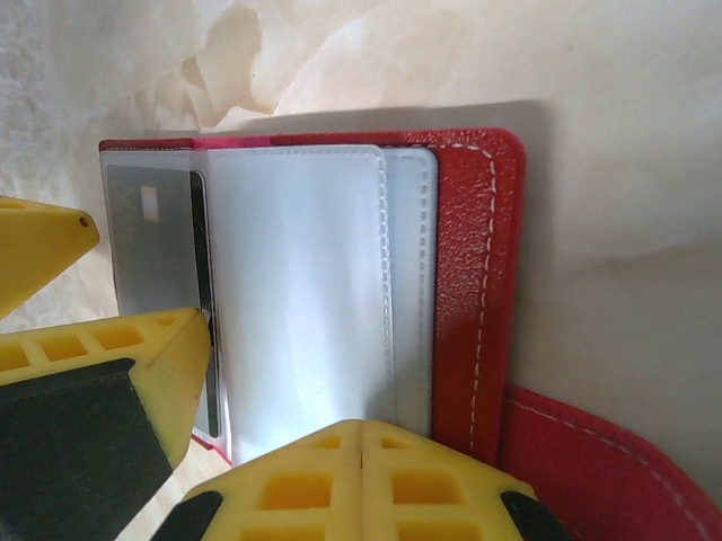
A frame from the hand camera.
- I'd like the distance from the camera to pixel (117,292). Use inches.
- 6.5 in.
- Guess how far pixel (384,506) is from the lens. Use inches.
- 2.4 in.
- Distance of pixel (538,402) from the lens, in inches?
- 2.8 in.
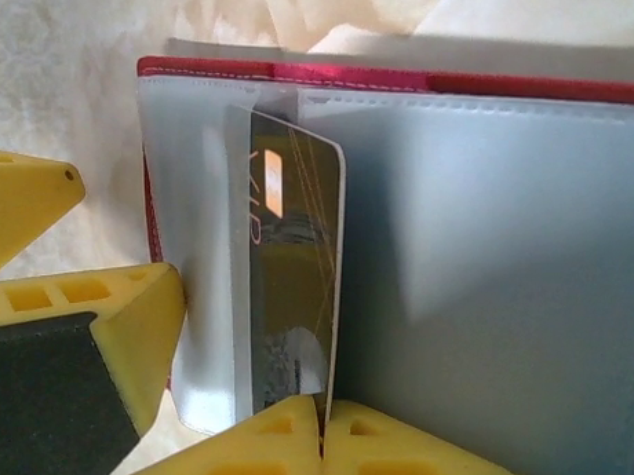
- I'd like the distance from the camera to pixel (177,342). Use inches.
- 5.6 in.
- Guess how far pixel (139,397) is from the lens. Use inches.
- 4.9 in.
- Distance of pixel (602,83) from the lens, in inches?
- 2.4 in.
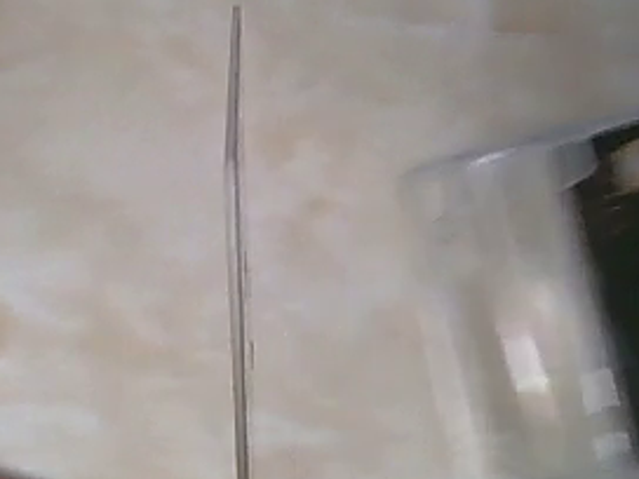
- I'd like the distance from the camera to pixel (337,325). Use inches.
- 10.5 in.
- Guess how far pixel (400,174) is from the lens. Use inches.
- 10.7 in.
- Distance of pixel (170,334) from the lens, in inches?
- 10.2 in.
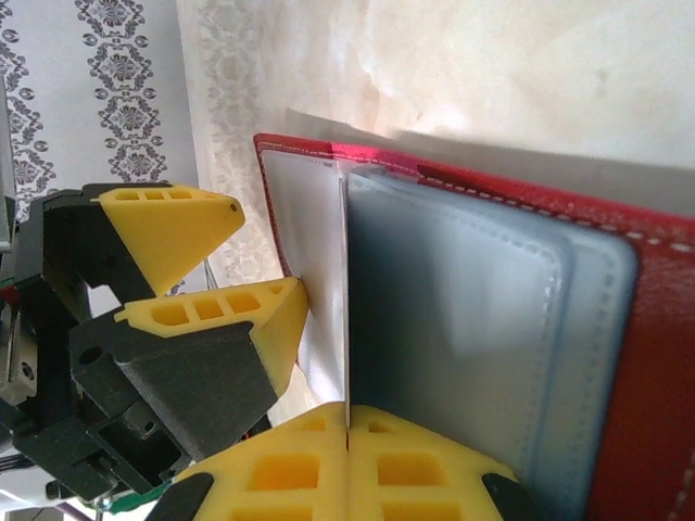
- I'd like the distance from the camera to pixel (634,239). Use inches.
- 2.0 in.
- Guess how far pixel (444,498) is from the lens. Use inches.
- 2.3 in.
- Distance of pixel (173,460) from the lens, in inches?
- 5.8 in.
